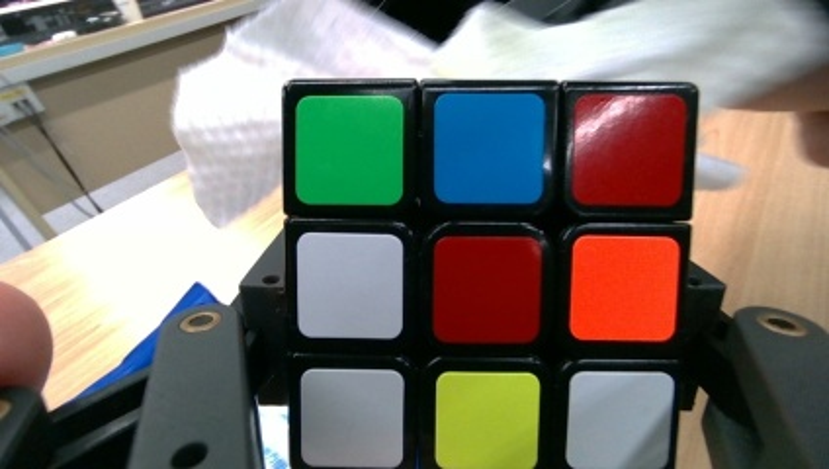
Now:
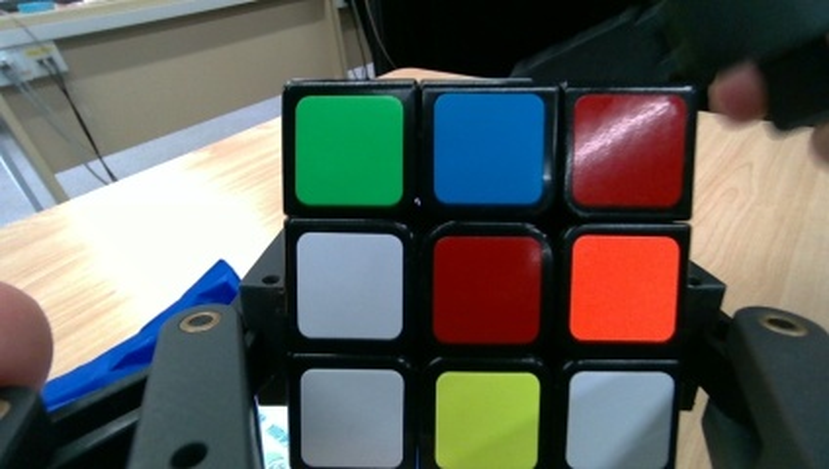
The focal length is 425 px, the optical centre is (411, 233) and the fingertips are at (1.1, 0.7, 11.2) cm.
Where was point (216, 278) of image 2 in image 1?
[193, 300]
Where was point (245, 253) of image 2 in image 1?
[227, 273]
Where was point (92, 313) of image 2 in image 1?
[79, 348]
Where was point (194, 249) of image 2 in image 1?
[177, 274]
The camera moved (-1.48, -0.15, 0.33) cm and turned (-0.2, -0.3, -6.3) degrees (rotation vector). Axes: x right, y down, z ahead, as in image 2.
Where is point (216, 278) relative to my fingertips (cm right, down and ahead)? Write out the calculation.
In image 1: (193, 300)
Lens distortion: small
Corrected for the turn = (193, 300) rotated by (0.2, 0.3, 6.3) degrees = (190, 274)
Disparity in x = 190 − 216 = -26 px
Pixels from centre = 190 − 411 = -221 px
Depth = (focal length × move right − pixels from centre × move ahead) ÷ disparity = (425 × (-1.48) − (-221) × 0.33) ÷ (-26) = (-629 − (-72.93)) ÷ (-26) = -556.07 ÷ (-26) = 21.4 cm
Right of the camera = (x − centre x) × depth ÷ focal length = (216 − 411) × 21.4 ÷ 425 = -9.8 cm
Down from the camera = (y − centre y) × depth ÷ focal length = (278 − 233) × 21.4 ÷ 425 = 2.3 cm
Offset = (right, down, depth) − fingertips = (-9.8, 2.3, 21.4) − (1.1, 0.7, 11.2) = (-10.9, 1.6, 10.2) cm
Is that point where the fingertips would close? no
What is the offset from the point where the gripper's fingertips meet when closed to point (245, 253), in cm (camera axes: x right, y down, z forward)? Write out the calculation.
In image 1: (227, 273)
Lens distortion: small
Corrected for the turn = (227, 273) rotated by (0.2, 0.3, 6.3) degrees = (226, 251)
Disparity in x = 226 − 245 = -19 px
Pixels from centre = 226 − 411 = -185 px
Depth = (focal length × move right − pixels from centre × move ahead) ÷ disparity = (425 × (-1.48) − (-185) × 0.33) ÷ (-19) = (-629 − (-61.05)) ÷ (-19) = -567.95 ÷ (-19) = 29.9 cm
Right of the camera = (x − centre x) × depth ÷ focal length = (245 − 411) × 29.9 ÷ 425 = -11.7 cm
Down from the camera = (y − centre y) × depth ÷ focal length = (253 − 233) × 29.9 ÷ 425 = 1.4 cm
Offset = (right, down, depth) − fingertips = (-11.7, 1.4, 29.9) − (1.1, 0.7, 11.2) = (-12.8, 0.7, 18.7) cm
Is that point where the fingertips would close? no
